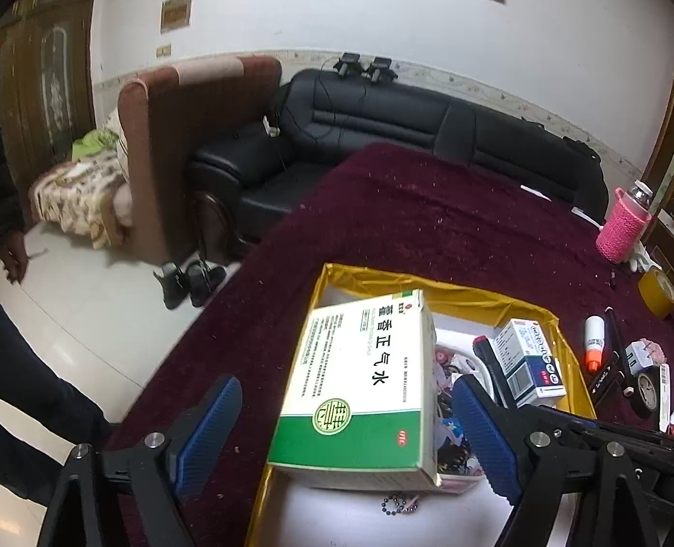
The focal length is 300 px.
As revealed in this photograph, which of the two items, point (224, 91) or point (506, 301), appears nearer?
point (506, 301)

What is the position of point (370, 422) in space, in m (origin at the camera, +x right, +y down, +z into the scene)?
(0.013, 0.062, 0.112)

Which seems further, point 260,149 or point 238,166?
point 260,149

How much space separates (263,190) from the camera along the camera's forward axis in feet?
3.723

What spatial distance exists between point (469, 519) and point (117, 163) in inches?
78.56

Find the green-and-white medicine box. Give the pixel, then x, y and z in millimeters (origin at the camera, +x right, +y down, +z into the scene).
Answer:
(358, 381), at (10, 50, 131)

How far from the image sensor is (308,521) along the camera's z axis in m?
0.123

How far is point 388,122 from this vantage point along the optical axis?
1261 mm

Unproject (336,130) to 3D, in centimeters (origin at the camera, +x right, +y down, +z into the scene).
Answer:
(-0.6, -69.5, 131.9)

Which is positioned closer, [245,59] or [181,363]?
[181,363]

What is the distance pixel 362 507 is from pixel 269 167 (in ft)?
4.068

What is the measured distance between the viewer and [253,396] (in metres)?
0.180

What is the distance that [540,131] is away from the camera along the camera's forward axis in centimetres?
114.2

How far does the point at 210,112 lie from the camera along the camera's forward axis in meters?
1.049

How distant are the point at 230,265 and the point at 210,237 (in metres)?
0.159

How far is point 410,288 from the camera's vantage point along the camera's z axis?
0.753 ft

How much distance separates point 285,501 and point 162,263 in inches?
53.49

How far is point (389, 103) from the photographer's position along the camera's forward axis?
1221 mm
